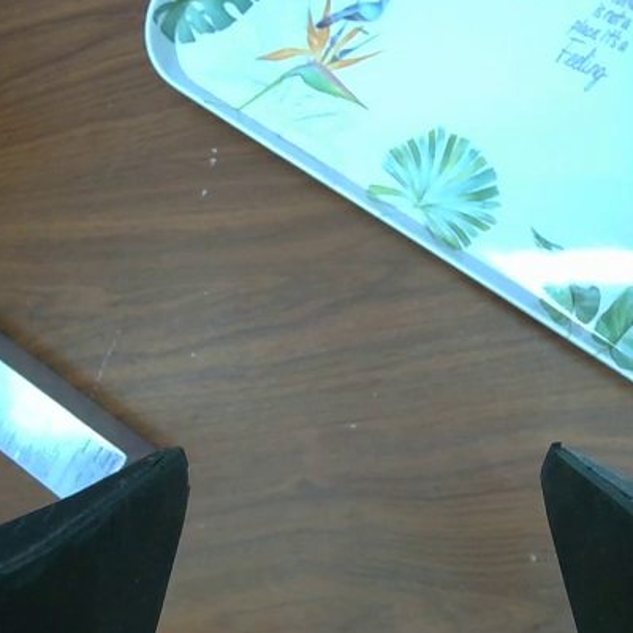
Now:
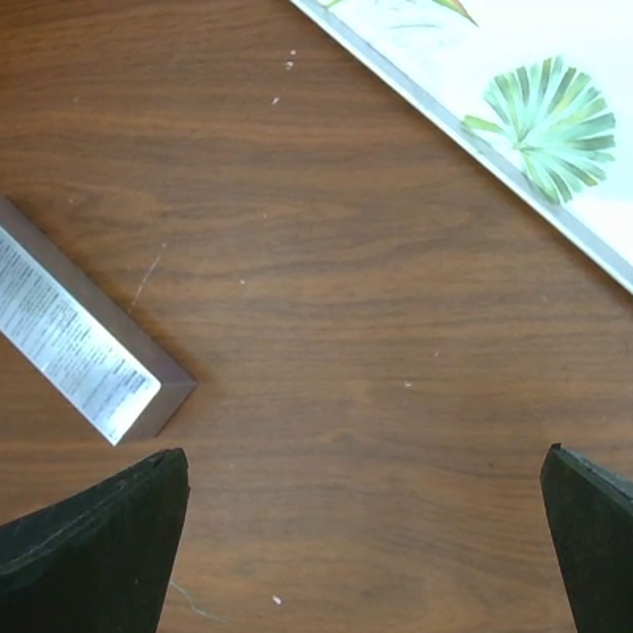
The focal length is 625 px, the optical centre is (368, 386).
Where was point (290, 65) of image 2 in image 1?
[213, 161]
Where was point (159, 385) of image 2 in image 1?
[124, 457]
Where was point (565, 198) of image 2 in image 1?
[465, 243]
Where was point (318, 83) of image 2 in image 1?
[240, 173]
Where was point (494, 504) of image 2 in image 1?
[446, 524]
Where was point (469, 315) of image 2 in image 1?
[398, 356]
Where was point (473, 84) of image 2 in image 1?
[373, 158]
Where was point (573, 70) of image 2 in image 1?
[454, 136]
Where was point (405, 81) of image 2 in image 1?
[314, 163]
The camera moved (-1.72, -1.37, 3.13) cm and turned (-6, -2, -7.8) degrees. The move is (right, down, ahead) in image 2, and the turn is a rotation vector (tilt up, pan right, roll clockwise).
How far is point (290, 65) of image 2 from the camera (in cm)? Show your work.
Same point in image 1: (213, 161)
Lens distortion: small
Corrected for the turn = (213, 161) rotated by (6, 2, 7.8) degrees = (267, 67)
Shift in x = 267 − 290 = -23 px
Pixels from centre = 267 − 368 = -101 px
Depth = (focal length × move right − pixels from centre × move ahead) / shift = (625 × (-1.72) − (-101) × 3.13) / (-23) = (-1075 − (-316.13)) / (-23) = -758.87 / (-23) = 33.0 cm
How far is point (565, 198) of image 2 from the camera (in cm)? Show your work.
Same point in image 1: (465, 243)
Lens distortion: small
Corrected for the turn = (465, 243) rotated by (6, 2, 7.8) degrees = (514, 188)
Shift in x = 514 − 565 = -51 px
Pixels from centre = 514 − 368 = 146 px
Depth = (focal length × move right − pixels from centre × move ahead) / shift = (625 × (-1.72) − 146 × 3.13) / (-51) = (-1075 − 456.98) / (-51) = -1531.98 / (-51) = 30.0 cm
